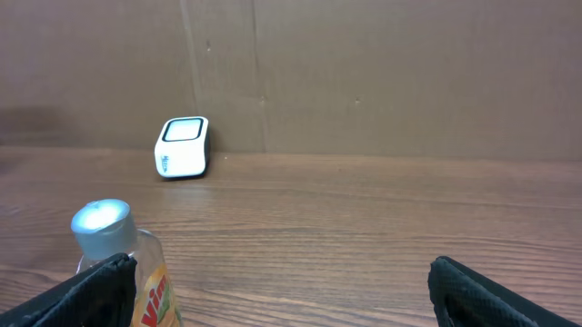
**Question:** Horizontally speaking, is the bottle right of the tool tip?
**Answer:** Nope.

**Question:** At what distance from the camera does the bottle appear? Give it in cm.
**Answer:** 16.9 cm.

